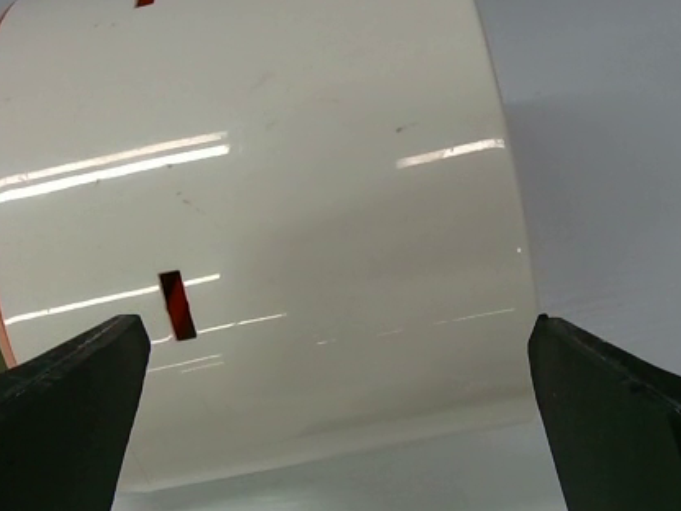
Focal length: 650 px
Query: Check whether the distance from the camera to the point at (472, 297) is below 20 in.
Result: yep
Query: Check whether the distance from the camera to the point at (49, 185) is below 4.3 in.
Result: nope
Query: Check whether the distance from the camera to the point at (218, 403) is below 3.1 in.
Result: nope
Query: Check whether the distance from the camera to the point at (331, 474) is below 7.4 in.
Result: nope
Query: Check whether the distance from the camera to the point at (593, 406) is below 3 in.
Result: nope
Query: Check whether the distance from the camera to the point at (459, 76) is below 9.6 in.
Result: yep
